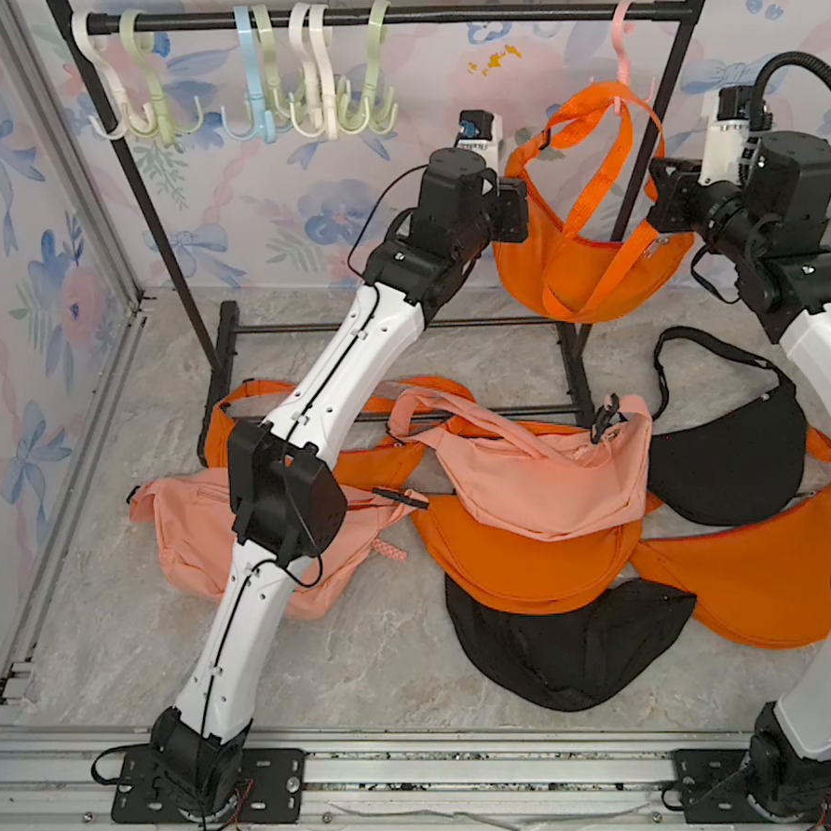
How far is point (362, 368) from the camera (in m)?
0.627
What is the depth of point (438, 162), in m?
0.679
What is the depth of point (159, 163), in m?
1.075
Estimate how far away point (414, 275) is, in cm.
66.8
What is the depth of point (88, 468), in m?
1.039
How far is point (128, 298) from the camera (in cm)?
125.0
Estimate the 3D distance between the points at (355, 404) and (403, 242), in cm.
18.8
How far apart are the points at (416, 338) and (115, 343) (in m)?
0.765
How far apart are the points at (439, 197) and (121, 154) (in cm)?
38.2
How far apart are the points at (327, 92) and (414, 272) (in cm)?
21.9
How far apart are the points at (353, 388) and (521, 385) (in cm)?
54.5
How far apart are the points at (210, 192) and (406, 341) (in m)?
0.616
